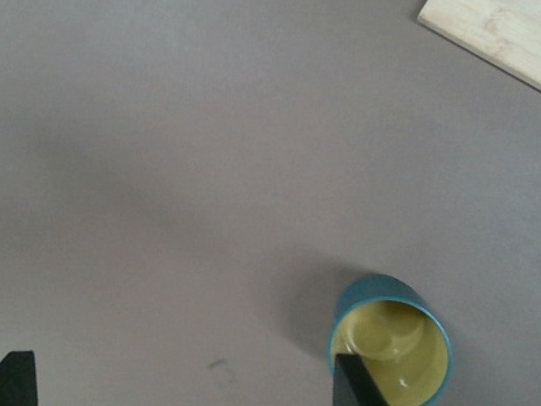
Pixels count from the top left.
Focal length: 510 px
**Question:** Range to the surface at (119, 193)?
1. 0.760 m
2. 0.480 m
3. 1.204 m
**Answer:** 2.

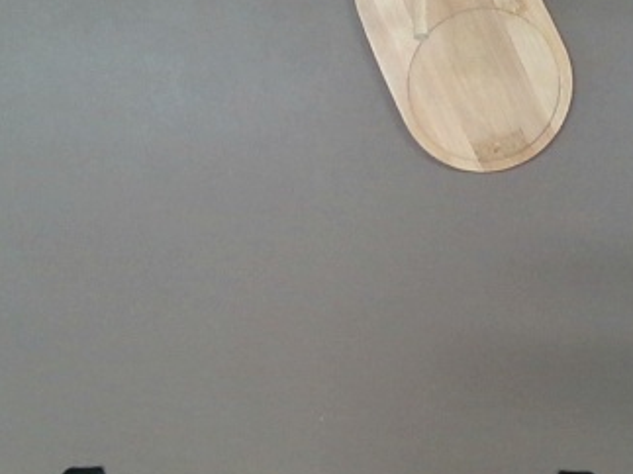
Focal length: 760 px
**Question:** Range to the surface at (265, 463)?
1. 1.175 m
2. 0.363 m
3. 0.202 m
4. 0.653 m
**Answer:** 4.

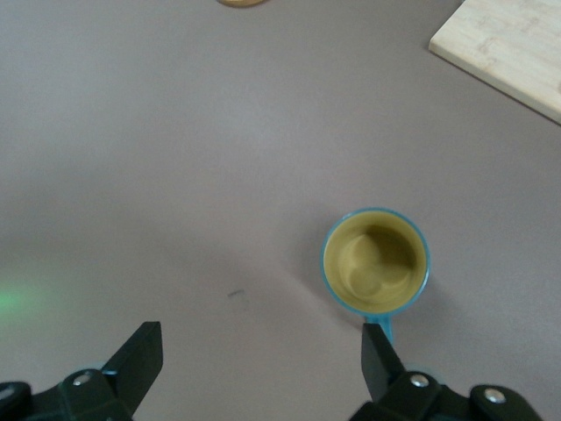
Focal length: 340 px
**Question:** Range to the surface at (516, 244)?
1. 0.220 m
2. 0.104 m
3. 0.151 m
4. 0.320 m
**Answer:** 4.

